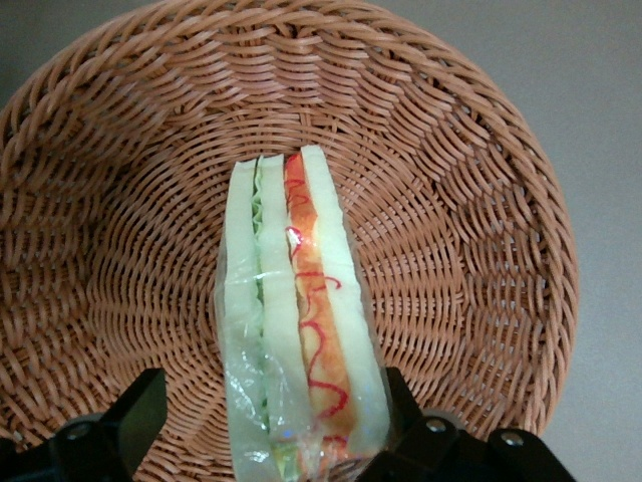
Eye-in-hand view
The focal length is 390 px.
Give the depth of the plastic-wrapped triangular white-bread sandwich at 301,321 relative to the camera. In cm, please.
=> 13.2
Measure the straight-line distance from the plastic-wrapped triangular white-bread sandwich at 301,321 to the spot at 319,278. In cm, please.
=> 1.8
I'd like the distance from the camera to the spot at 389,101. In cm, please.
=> 19.0
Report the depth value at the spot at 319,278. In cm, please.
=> 14.2
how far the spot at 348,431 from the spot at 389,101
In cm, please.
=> 14.8
